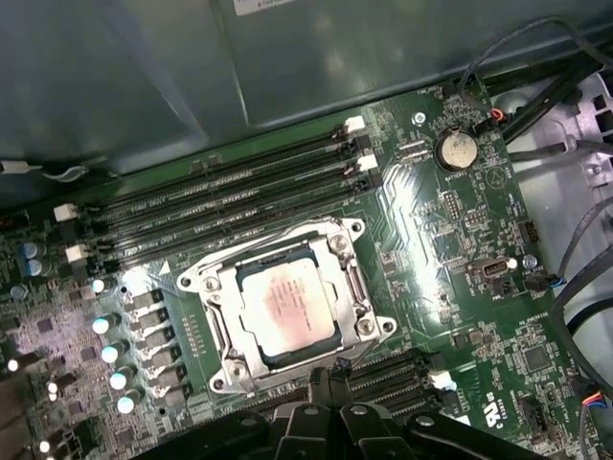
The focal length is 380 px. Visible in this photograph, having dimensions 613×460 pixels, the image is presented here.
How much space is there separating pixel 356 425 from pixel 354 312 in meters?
0.101

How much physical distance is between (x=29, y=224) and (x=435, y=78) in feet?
0.753

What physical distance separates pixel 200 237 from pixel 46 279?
83mm

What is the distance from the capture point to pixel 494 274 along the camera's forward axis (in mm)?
196

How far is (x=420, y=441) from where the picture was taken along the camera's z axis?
0.095 metres

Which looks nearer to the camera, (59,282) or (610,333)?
(59,282)

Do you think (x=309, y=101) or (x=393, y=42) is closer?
(x=393, y=42)

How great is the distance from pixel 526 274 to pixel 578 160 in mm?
83

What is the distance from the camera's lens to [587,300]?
0.223 meters

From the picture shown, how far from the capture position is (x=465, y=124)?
21.3 centimetres

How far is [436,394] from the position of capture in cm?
19.1

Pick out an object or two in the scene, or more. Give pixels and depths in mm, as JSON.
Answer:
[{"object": "motherboard socket", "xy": [356, 288], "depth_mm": 199}, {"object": "cpu", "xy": [288, 310], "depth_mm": 194}]

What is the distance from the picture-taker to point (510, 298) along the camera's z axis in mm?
211

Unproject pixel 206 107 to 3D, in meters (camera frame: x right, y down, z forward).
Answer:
(-0.041, -0.053, 0.157)

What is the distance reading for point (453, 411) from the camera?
7.90 inches

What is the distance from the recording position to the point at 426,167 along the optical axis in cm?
21.1

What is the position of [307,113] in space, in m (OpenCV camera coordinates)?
(0.001, -0.064, 0.199)

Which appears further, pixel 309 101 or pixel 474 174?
pixel 474 174
